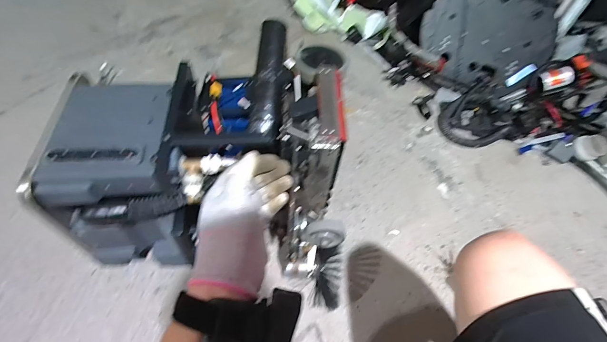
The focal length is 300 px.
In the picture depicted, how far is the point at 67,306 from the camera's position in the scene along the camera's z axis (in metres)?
0.752

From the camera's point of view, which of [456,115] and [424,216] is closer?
[424,216]

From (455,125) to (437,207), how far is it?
0.438m

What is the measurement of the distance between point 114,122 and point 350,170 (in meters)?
0.734

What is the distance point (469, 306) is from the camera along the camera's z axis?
1.243ft

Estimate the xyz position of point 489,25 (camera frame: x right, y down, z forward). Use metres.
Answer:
(0.753, -0.588, 1.217)

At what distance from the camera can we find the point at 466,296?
388 mm

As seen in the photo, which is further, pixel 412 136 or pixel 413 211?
pixel 412 136

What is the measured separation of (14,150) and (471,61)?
77.21 inches

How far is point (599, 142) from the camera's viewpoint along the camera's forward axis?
3.750ft

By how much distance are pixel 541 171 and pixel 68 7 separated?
2323mm

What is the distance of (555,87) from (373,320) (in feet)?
3.817

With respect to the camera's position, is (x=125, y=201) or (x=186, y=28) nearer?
(x=125, y=201)

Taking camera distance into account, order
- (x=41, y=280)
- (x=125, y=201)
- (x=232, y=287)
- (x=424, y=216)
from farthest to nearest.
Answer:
(x=424, y=216) → (x=41, y=280) → (x=125, y=201) → (x=232, y=287)

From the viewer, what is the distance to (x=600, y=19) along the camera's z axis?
1.228 m

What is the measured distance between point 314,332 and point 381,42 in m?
1.272

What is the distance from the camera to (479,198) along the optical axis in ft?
3.435

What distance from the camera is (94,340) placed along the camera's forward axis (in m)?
0.726

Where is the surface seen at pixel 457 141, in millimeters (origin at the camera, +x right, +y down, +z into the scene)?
(613, -118, 1194)

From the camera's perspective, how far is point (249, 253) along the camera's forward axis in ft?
0.853

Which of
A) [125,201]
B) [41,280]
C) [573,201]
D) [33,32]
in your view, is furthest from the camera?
[33,32]

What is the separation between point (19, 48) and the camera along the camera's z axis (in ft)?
4.254

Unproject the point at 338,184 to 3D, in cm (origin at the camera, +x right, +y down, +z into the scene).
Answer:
(12.3, 4.7, 104.3)
